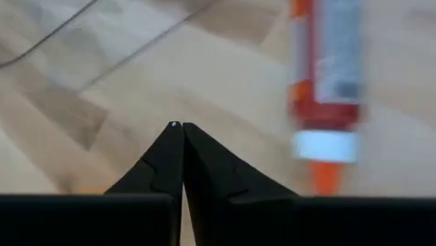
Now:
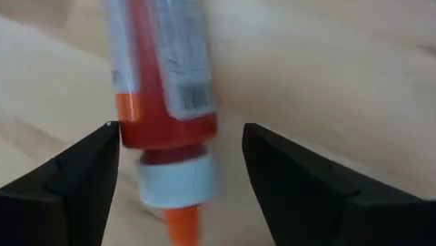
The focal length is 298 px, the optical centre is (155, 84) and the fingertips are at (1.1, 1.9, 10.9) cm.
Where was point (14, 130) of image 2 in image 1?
[202, 108]
